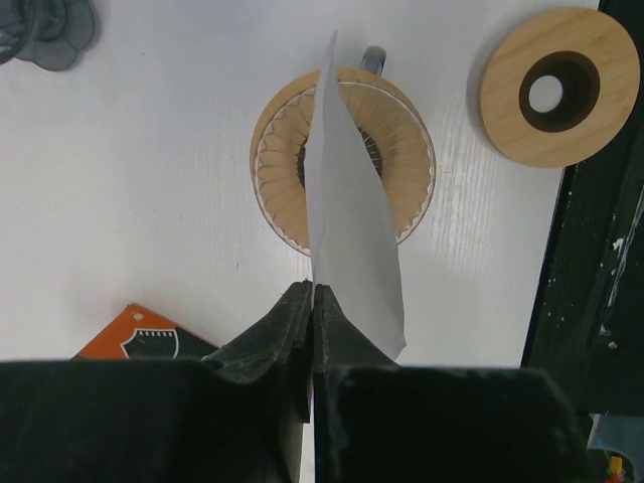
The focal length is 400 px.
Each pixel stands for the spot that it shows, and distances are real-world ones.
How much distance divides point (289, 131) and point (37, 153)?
0.288 meters

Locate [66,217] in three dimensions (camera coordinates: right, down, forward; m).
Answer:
(-0.266, -0.028, 0.399)

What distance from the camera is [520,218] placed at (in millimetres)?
367

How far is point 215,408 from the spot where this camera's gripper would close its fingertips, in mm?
109

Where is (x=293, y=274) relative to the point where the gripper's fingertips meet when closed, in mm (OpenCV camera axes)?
(-29, 13, 252)

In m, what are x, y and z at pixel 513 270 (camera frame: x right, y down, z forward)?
(0.184, 0.024, 0.384)

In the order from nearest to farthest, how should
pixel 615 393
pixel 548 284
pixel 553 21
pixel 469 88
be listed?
pixel 553 21 → pixel 469 88 → pixel 548 284 → pixel 615 393

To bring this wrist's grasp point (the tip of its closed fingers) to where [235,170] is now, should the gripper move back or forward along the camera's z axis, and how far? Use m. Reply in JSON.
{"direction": "forward", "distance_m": 0.222}

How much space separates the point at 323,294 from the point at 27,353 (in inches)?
19.53

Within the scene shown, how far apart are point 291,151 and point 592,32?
24.8 centimetres

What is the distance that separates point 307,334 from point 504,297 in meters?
0.337

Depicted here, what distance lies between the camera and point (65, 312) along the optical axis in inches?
17.14

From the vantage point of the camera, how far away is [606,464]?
1.444ft

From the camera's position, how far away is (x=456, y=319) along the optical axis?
405mm

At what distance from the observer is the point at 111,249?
0.407 m

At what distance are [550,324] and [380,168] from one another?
0.895ft

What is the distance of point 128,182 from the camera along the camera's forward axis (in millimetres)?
383

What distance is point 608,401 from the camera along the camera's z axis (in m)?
0.419

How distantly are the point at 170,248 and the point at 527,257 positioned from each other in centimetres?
35.5

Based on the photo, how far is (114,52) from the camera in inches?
13.62

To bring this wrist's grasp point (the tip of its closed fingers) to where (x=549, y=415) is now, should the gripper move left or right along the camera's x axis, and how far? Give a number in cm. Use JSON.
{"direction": "right", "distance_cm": 2.2}

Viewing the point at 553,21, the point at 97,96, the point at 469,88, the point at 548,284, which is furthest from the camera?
the point at 548,284

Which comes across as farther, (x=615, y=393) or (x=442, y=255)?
(x=615, y=393)

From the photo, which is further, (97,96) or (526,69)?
(97,96)

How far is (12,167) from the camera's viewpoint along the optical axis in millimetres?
387

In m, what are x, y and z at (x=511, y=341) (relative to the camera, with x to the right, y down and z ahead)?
(0.194, 0.101, 0.409)

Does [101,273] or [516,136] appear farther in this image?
[101,273]
